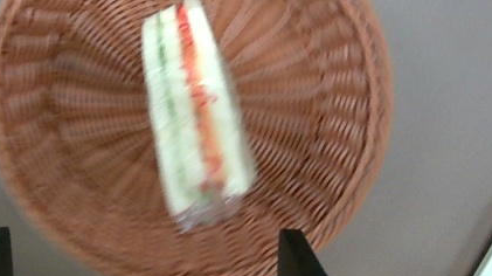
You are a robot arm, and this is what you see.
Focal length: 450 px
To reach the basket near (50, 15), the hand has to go left.
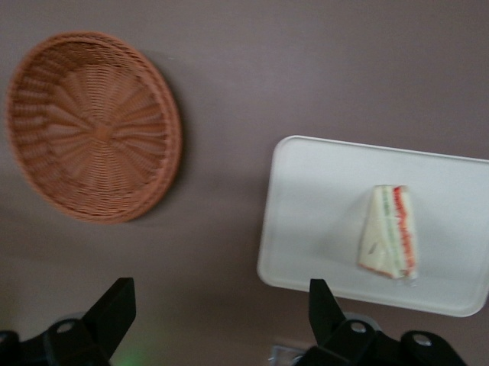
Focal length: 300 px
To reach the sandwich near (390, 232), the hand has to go right.
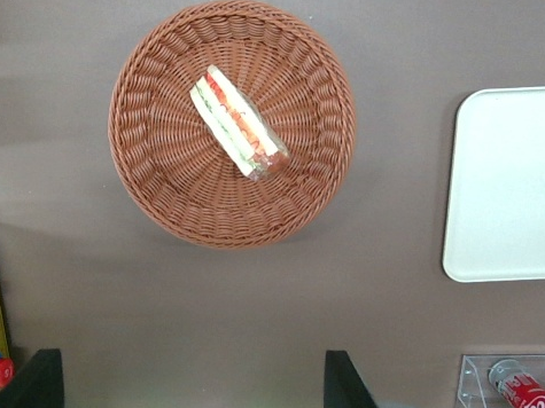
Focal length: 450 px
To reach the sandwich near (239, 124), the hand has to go right.
